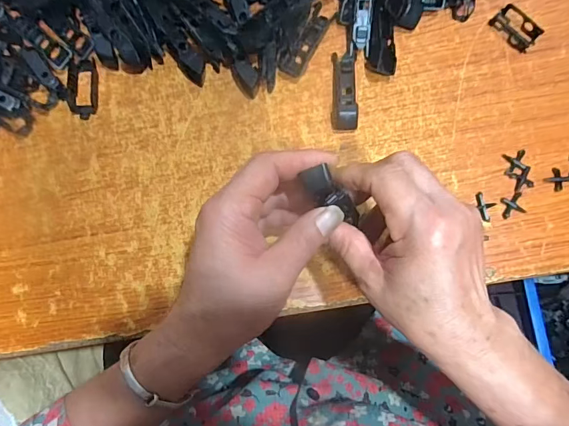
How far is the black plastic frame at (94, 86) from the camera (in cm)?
35.5
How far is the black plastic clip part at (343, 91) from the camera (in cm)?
34.3
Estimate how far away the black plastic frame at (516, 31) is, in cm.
34.2
